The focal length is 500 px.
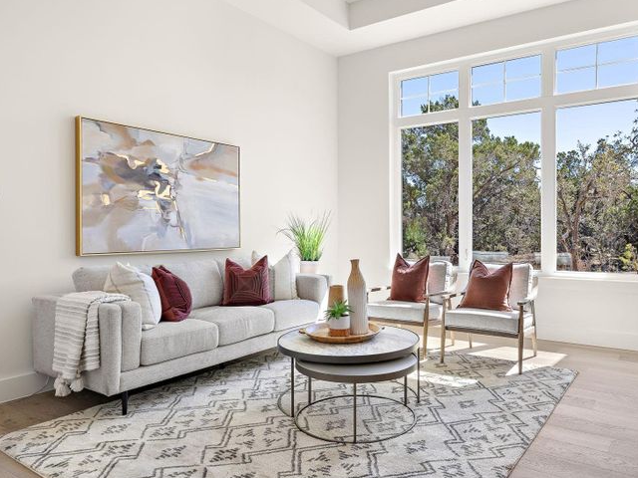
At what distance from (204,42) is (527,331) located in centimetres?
408

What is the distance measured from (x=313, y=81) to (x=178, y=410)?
4343mm

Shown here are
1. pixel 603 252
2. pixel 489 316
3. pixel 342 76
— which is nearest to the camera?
pixel 489 316

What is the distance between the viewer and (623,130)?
464cm

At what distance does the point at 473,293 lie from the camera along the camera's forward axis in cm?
449

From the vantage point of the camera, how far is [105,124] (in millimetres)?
4142

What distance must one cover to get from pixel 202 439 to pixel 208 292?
1.81m

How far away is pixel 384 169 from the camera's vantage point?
20.3 feet

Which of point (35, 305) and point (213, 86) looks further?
point (213, 86)

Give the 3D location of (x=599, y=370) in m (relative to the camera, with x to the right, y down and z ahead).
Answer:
(2.30, 1.08, 3.90)

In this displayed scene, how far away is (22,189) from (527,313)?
4123 millimetres

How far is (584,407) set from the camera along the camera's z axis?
3137 mm

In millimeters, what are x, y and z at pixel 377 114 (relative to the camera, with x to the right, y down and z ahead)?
(752, -1599, 6278)

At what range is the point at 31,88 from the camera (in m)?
3.76

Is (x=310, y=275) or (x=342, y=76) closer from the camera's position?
(x=310, y=275)

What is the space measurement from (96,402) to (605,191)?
479 centimetres

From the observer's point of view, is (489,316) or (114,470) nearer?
(114,470)

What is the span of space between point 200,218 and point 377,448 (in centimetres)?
294

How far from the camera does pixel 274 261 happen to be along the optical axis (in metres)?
5.72

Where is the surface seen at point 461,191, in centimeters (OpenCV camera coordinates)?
(167, -55, 568)

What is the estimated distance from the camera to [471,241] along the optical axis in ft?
18.5

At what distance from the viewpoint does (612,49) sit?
4.68 m

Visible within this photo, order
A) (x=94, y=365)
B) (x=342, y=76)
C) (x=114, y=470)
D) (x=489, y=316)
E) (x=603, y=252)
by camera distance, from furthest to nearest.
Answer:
(x=342, y=76)
(x=603, y=252)
(x=489, y=316)
(x=94, y=365)
(x=114, y=470)
